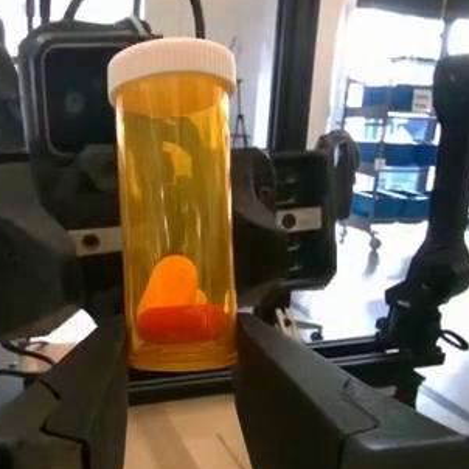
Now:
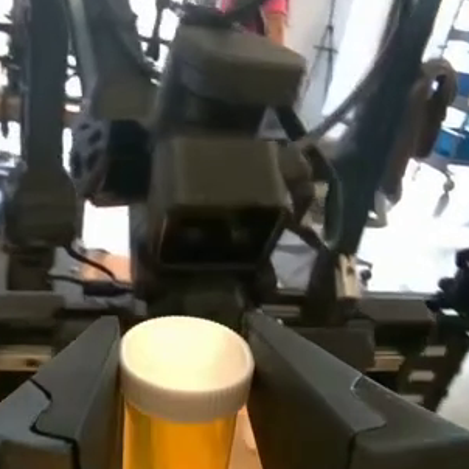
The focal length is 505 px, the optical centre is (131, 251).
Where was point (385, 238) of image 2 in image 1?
[327, 299]
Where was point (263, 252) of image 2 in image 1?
moved
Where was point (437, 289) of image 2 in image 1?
[375, 331]
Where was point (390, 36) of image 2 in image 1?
[276, 100]
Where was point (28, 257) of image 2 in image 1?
out of view
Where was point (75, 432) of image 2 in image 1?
on the gripper
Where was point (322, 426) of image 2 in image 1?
on the gripper
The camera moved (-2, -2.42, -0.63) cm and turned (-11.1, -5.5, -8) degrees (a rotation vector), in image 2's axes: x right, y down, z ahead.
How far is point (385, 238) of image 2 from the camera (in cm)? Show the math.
Match in image 1: (327, 299)
Lens distortion: small
With the camera's turn undone = (327, 299) rotated by (11.1, 5.5, 8) degrees = (382, 232)
Shift in y = 232 - 238 = -6 px, too small to triangulate
Estimated depth: about 292.7 cm
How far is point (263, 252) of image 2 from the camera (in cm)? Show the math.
Match in image 1: it moved, so can't triangulate
Estimated depth: about 20.7 cm
